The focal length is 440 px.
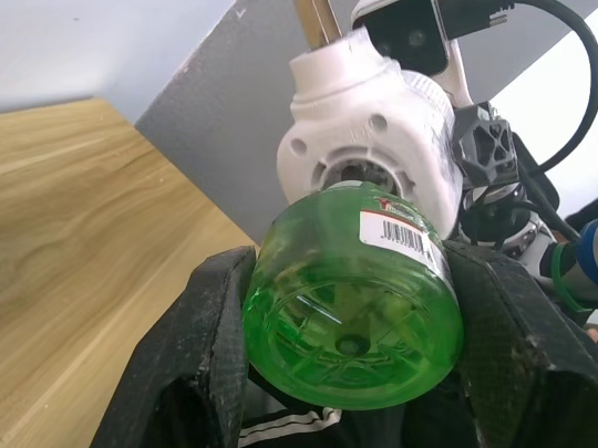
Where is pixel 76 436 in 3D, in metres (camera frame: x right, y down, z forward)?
(-0.131, 0.125, 0.258)

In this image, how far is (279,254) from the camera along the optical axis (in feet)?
0.276

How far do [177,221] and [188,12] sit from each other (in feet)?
0.876

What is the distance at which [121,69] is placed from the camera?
0.520 meters

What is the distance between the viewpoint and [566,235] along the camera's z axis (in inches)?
10.72

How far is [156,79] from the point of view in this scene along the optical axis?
63.9 cm

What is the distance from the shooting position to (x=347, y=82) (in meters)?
0.122

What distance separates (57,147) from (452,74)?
35.6 centimetres

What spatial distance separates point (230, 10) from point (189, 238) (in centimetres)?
36.7

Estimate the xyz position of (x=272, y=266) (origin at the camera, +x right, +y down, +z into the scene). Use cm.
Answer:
(-0.5, 0.8, 8.3)

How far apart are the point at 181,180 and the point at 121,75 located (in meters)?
0.147

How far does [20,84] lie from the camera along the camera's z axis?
0.382 metres

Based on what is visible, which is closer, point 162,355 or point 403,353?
point 162,355

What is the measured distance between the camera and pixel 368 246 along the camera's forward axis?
78mm

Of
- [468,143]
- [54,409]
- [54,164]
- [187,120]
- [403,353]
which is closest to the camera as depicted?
[403,353]

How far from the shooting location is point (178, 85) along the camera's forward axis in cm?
68.9

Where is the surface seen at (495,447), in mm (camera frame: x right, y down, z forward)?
(32, 36, 69)

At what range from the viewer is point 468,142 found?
0.134 m

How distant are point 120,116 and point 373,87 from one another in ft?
1.543

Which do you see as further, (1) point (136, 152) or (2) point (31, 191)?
(1) point (136, 152)

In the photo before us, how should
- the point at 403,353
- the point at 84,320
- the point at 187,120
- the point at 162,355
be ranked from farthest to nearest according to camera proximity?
the point at 187,120 → the point at 84,320 → the point at 403,353 → the point at 162,355

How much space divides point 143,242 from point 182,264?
4.3 cm

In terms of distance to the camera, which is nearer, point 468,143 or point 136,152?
point 468,143
